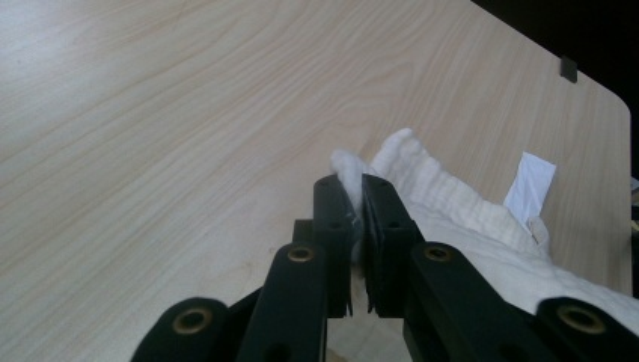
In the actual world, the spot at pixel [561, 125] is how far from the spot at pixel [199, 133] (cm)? 34.6 centimeters.
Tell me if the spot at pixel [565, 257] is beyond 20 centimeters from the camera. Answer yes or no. Yes.
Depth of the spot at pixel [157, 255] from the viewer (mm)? 166 millimeters.
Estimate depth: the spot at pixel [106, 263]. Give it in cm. 15.9 centimeters.
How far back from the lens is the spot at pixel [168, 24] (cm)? 24.7 centimeters.
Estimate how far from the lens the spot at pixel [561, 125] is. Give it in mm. 330 millimeters.
